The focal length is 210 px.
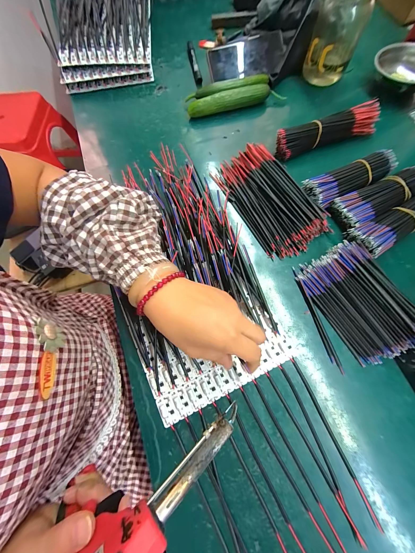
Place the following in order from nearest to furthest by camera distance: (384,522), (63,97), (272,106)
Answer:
(384,522) → (272,106) → (63,97)

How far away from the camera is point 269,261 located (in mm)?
330

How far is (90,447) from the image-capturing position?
11.97 inches

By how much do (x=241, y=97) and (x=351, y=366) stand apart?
0.516 m

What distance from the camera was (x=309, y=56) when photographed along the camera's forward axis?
435 millimetres

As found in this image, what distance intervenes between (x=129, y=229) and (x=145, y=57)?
0.463 meters

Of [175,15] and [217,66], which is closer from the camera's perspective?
[217,66]

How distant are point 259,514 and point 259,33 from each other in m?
0.803

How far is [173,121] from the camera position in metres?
0.440

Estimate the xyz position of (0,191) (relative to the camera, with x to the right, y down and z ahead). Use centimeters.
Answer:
(-18.7, -7.7, 18.6)

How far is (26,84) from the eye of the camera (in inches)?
38.33

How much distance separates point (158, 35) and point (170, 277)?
69.5cm

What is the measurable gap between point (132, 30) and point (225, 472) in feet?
2.697

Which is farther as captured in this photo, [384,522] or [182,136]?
[182,136]

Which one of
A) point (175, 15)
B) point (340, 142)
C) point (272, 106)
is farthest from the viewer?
point (175, 15)

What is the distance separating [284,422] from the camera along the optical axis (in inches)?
10.20

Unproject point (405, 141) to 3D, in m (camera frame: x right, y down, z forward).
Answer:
(0.393, -0.269, 0.410)

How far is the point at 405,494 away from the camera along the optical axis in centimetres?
23.2

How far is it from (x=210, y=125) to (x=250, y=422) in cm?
53.1

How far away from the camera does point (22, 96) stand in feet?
2.695

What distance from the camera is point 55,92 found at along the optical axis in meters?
1.001

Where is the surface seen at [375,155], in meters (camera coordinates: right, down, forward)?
(0.278, -0.200, 0.341)

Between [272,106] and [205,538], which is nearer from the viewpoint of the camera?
[205,538]
